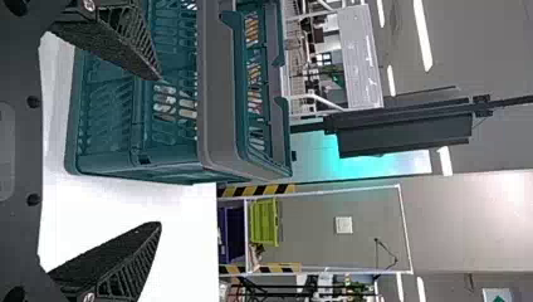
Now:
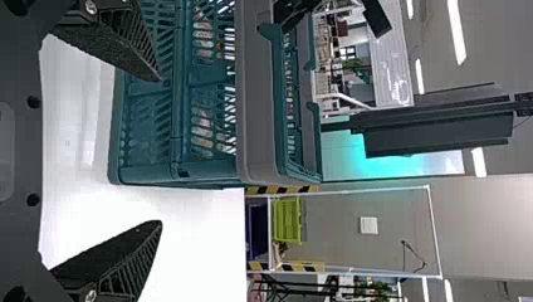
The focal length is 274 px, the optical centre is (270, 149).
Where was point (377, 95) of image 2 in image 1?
[350, 97]
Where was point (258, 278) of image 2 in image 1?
[235, 282]
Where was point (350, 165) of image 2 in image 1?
[325, 166]
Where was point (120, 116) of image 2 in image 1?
[78, 104]
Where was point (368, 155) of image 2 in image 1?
[342, 155]
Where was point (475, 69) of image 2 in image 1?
[442, 76]
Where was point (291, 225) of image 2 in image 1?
[267, 227]
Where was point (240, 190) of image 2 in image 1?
[211, 186]
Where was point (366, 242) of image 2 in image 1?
[341, 241]
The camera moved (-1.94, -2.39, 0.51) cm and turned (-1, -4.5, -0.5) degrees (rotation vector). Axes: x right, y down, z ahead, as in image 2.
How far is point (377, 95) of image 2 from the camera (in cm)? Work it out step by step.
Same point in image 1: (350, 97)
Lens distortion: small
Corrected for the turn = (350, 97) rotated by (1, 4.5, 0.5) degrees = (375, 91)
Shift in y = 91 − 95 = -4 px, too small to triangulate
Depth ≈ 154.1 cm
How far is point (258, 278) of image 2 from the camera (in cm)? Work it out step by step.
Same point in image 1: (235, 282)
Lens distortion: small
Corrected for the turn = (235, 282) rotated by (1, 4.5, 0.5) degrees = (256, 275)
Shift in y = 275 − 278 = -3 px, too small to triangulate
Depth ≈ 261.0 cm
